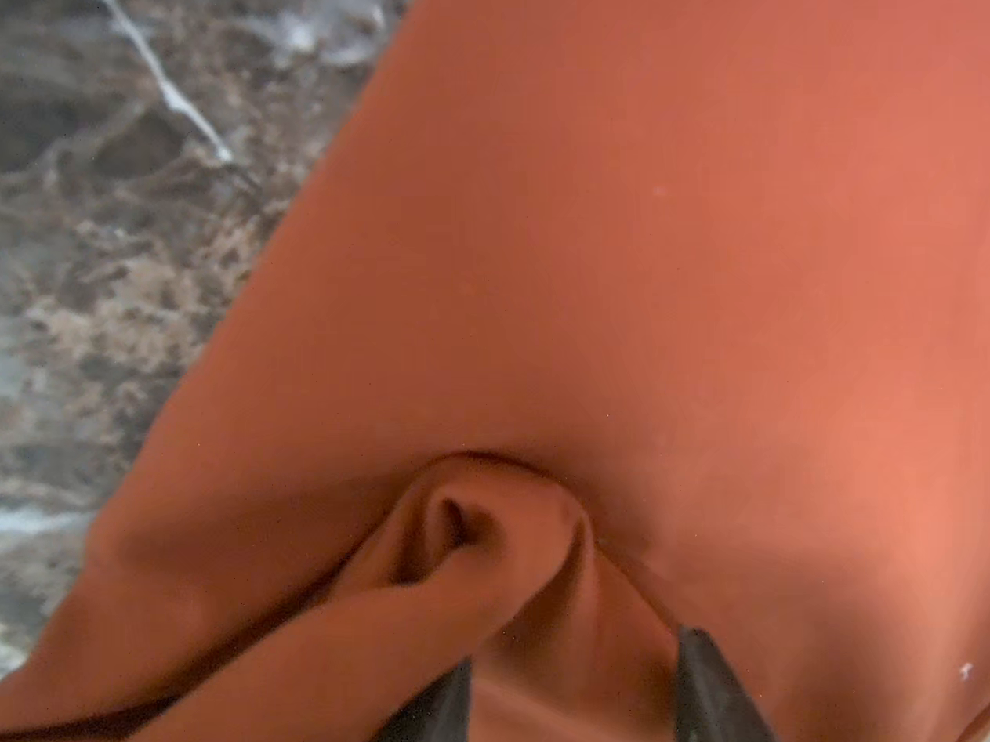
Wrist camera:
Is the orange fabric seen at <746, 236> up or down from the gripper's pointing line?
Up.
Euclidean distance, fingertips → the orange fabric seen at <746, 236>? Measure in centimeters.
7.8 cm.
